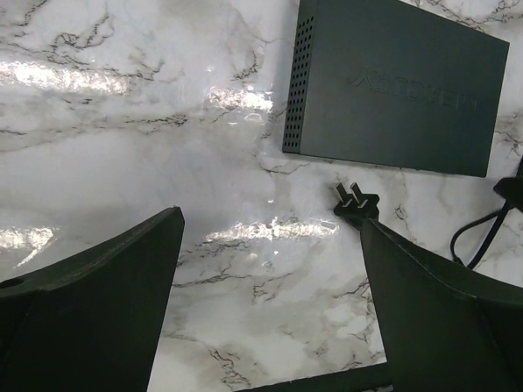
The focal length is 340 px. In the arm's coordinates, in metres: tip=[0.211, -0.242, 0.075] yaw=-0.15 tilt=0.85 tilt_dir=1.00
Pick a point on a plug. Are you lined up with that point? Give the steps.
Plug: pixel (353, 203)
Spot straight below the gripper: (229, 206)
Offset right in the image ~ 0.079 m
Offset up in the image ~ -0.002 m
Image right, in the arm's axes = (cos(yaw), sin(yaw)) = (cos(-0.15), sin(-0.15)) = (0.989, -0.149)
Image up, in the arm's axes = (-sin(yaw), cos(yaw)) = (0.149, 0.989)
Move = offset right * image right + offset up * image up = 0.079 * (0.989, -0.149) + (-0.002) * (0.149, 0.989) = (0.078, -0.014) m
Target = tip + move = (0.211, -0.242) + (0.078, -0.014) = (0.289, -0.256) m
Distance to move = sqrt(0.078**2 + (-0.014)**2) = 0.079 m
Lined up (within 0.02 m)? 0.079 >= 0.02, so no
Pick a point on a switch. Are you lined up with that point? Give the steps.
Switch: pixel (394, 103)
Spot straight below the gripper: (229, 206)
Offset right in the image ~ 0.098 m
Offset up in the image ~ 0.061 m
Image right, in the arm's axes = (cos(yaw), sin(yaw)) = (cos(-0.15), sin(-0.15)) = (0.989, -0.149)
Image up, in the arm's axes = (-sin(yaw), cos(yaw)) = (0.149, 0.989)
Move = offset right * image right + offset up * image up = 0.098 * (0.989, -0.149) + 0.061 * (0.149, 0.989) = (0.106, 0.046) m
Target = tip + move = (0.211, -0.242) + (0.106, 0.046) = (0.317, -0.196) m
Distance to move = sqrt(0.106**2 + 0.046**2) = 0.116 m
Lined up (within 0.02 m)? 0.116 >= 0.02, so no
